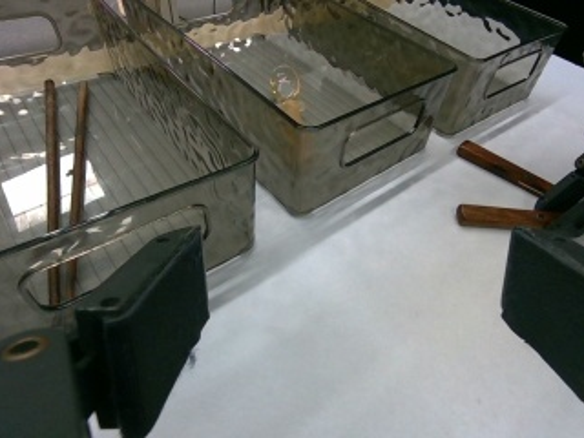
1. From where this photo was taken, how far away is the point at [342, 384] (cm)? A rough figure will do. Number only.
20
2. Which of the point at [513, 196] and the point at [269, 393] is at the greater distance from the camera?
point at [513, 196]
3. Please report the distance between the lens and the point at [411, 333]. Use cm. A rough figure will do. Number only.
23
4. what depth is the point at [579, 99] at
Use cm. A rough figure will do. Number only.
42
